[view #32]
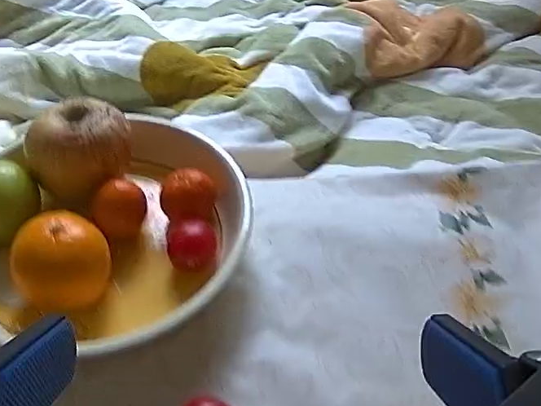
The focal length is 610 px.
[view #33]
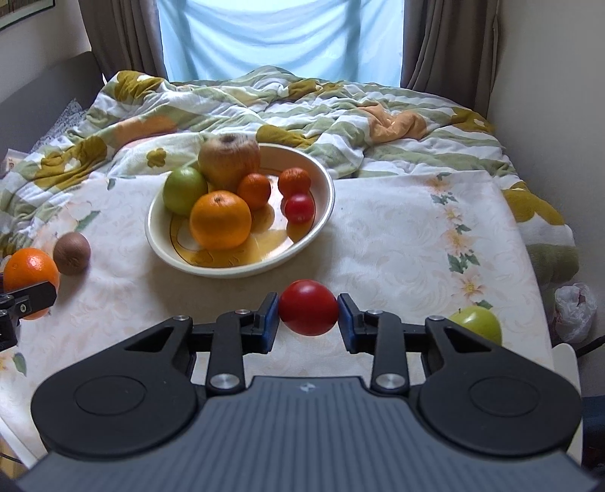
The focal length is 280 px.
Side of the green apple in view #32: left.
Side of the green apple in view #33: right.
